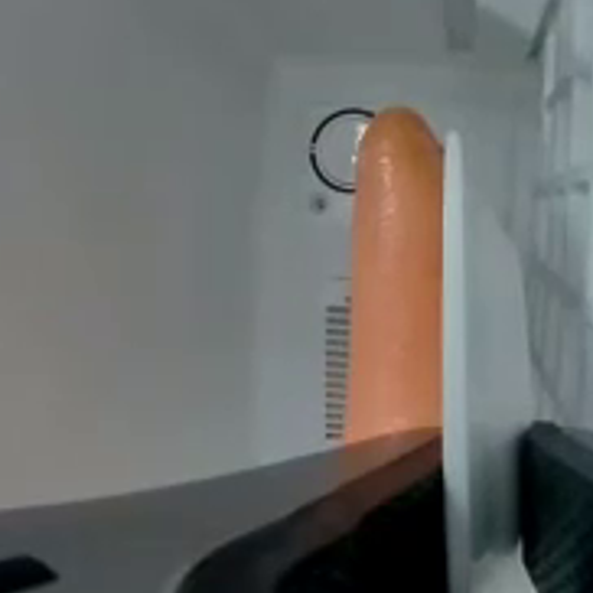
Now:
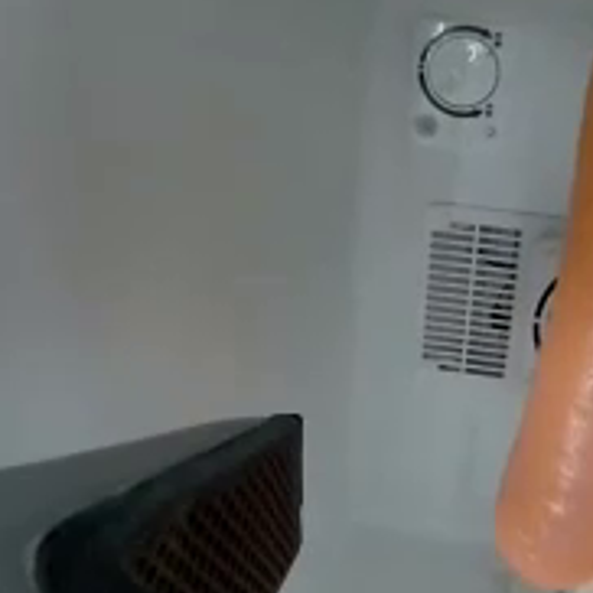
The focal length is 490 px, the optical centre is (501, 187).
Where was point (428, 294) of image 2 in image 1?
[328, 370]
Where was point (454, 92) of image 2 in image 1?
[343, 171]
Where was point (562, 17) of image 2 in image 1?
[439, 98]
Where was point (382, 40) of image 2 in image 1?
[276, 125]
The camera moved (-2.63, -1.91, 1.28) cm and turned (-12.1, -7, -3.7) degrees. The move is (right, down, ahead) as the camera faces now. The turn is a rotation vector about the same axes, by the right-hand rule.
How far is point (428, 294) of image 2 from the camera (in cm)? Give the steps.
Same point in image 1: (328, 370)
Lens distortion: too large to triangulate
Depth ≈ 25.6 cm
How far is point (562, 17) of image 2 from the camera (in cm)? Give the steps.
Same point in image 1: (439, 98)
Lens distortion: small
Corrected for the turn = (439, 98) rotated by (12.1, 7, 3.7) degrees = (507, -16)
Disparity in x = 507 - 562 = -55 px
Pixels from centre = 507 - 501 = 6 px
Depth = (focal length × move right - pixels from centre × move ahead) / disparity = (490 × (-2.63) - 6 × 1.28) / (-55) = (-1288.7 - 7.68) / (-55) = -1296.38 / (-55) = 23.6 cm
